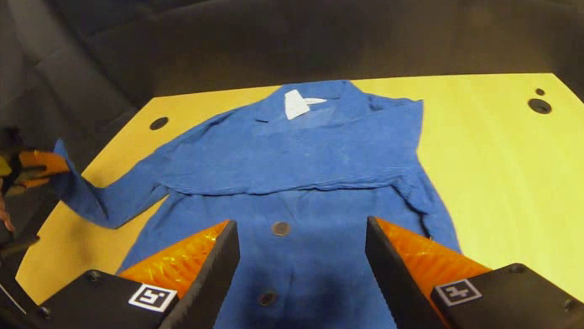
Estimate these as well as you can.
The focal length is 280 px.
Question: How far are the blue garment seen at <296, 214> and the point at <446, 273> from each other? No need to be exact.
Answer: 27cm

Question: Can you tell how far the blue garment seen at <296, 214> is from the camera? No need to be exact.
Answer: 35cm

Question: Out of the point at <251, 229> and the point at <227, 16>, which is closer in?
Answer: the point at <251, 229>

Question: Measure the straight-line distance from the point at <233, 74> to the point at <438, 130>. No need to be exact.
Answer: 49cm

Question: How far does the camera sit from the point at <438, 130>? No need to be exact.
Answer: 38cm

Question: How far does the camera sit from the point at <498, 159>? No need to be exact.
Answer: 30cm

Question: Guess how far the point at <327, 237> is from the lens. No need to be exact.
Answer: 31cm

Question: What is the Euclidean distance between the point at <498, 159> and the point at <327, 237>? No need to be exact.
Answer: 27cm

